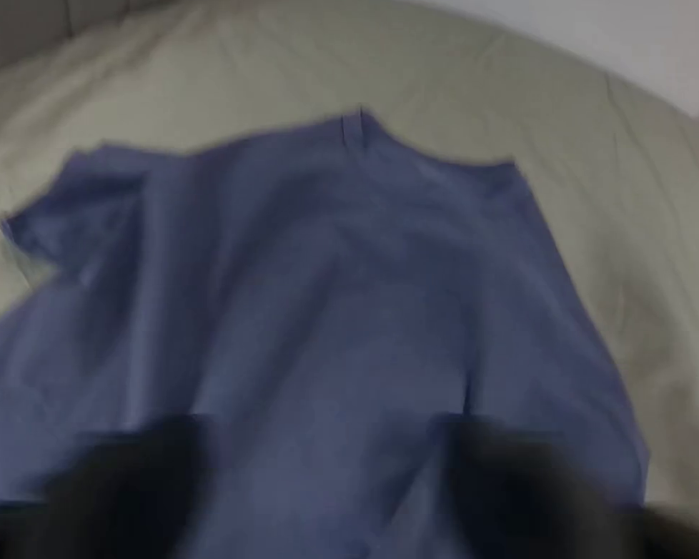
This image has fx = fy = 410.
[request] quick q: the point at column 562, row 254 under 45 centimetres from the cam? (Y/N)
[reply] Y
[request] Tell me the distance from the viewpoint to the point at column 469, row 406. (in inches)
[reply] The depth is 7.4 inches.
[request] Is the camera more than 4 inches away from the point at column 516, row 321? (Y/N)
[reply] Y
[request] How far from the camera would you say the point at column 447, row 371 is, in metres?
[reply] It's 0.199 metres away.
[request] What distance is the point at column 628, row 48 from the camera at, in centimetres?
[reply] About 79.3 centimetres.
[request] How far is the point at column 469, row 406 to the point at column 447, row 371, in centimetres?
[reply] That's roughly 2.1 centimetres.
